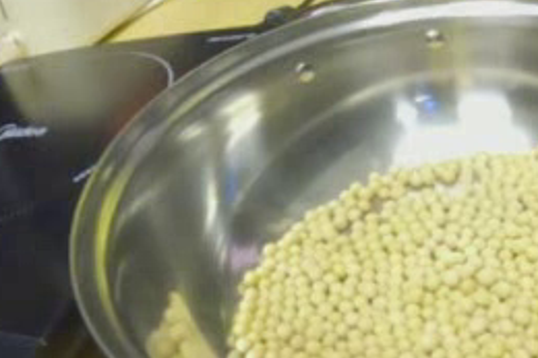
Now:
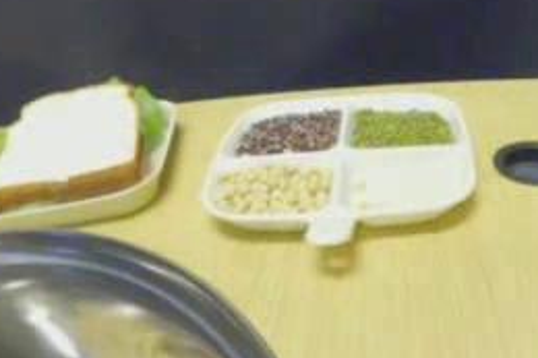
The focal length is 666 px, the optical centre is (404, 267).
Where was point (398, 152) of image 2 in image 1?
out of view
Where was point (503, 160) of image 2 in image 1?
out of view
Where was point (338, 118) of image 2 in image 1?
out of view
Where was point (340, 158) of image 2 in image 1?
out of view
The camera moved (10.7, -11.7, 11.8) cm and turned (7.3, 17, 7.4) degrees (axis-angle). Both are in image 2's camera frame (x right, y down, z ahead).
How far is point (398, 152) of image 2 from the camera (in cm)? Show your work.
In image 1: out of view, so can't triangulate
Depth by eye ≈ 39.2 cm
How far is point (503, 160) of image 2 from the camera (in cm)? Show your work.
In image 1: out of view, so can't triangulate
Depth by eye ≈ 40.3 cm
